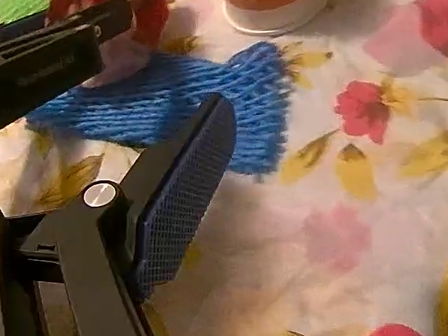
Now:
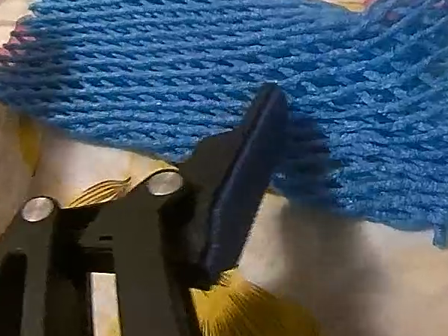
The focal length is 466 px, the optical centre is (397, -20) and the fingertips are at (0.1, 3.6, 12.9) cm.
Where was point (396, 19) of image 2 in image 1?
[239, 65]
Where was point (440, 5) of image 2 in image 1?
[264, 58]
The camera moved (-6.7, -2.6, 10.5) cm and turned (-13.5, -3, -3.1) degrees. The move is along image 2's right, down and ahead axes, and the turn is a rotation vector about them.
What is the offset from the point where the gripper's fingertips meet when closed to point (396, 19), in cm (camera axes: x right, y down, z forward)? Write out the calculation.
Match in image 1: (239, 65)
Lens distortion: too large to triangulate
Estimated depth ≈ 14.1 cm
Right of the camera = (x - centre x) * depth / focal length = (396 - 397) * 14.1 / 466 = 0.0 cm
Down from the camera = (y - centre y) * depth / focal length = (19 - (-20)) * 14.1 / 466 = 1.2 cm
From the fingertips = (right, down, depth) - fingertips = (0.0, 1.2, 14.1) - (0.1, 3.6, 12.9) = (-0.1, -2.4, 1.2) cm
Between the fingers? no
